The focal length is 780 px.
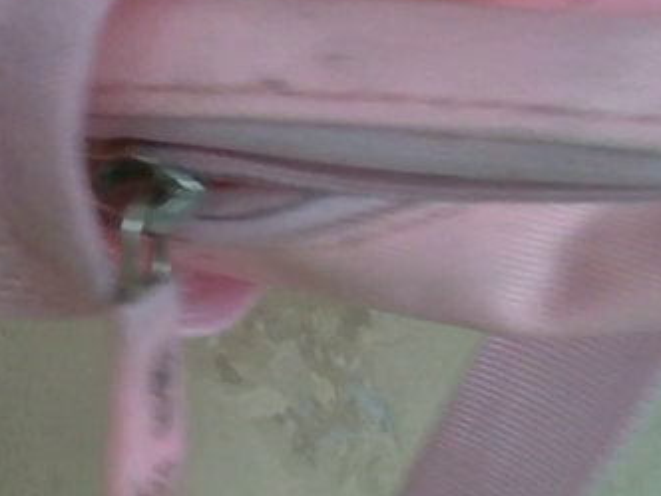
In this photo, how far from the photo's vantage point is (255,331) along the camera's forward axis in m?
0.25

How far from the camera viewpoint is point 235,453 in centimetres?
21.8

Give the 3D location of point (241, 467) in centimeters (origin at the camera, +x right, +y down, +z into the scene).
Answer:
(-2.5, 6.2, 21.7)

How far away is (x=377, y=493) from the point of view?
0.784 feet

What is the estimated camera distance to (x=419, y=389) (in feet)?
0.90

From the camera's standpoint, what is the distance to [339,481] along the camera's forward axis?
0.767 feet

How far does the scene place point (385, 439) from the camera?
253 mm

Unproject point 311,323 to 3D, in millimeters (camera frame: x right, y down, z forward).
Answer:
(-7, 26, 263)

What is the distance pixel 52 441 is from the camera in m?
0.19

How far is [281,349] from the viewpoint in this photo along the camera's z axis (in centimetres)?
24.9

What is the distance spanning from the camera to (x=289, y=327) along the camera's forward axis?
0.26m

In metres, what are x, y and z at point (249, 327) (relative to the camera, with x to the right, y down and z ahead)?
(-0.026, 0.025, 0.246)
